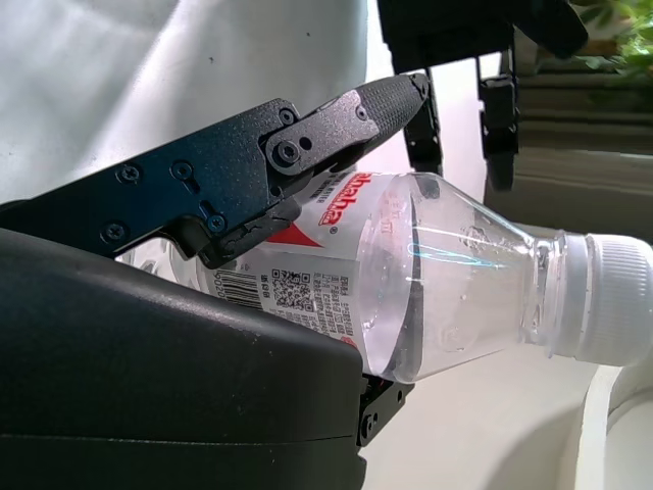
Q: depth of pixel (225, 62)
A: 7.7 in
Q: Can you tell me which is farther away, pixel (282, 75) or pixel (122, 32)?
A: pixel (282, 75)
Q: What distance is pixel (167, 176) from the camera at?
A: 3.0 in
Q: Tell me the distance from the camera to pixel (6, 155).
A: 4.8 in
Q: What's the depth to pixel (128, 223)?
A: 2.8 in
Q: How much distance lies between pixel (167, 176) and pixel (180, 187), point to point?
A: 0.1 in
